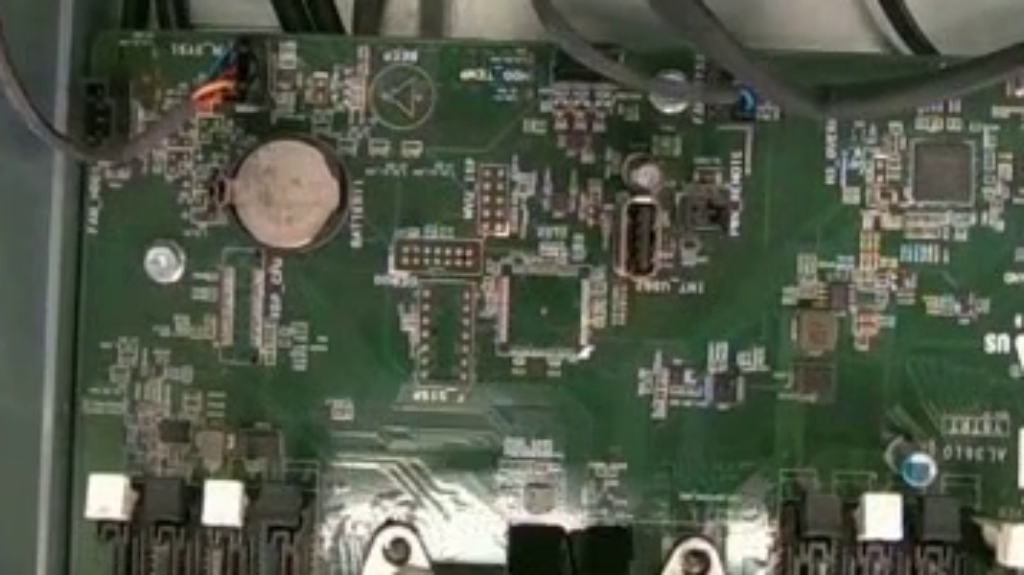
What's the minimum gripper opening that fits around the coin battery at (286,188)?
about 0.9 inches
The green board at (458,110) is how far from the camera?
about 8.5 inches
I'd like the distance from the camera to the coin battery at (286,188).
about 8.3 inches
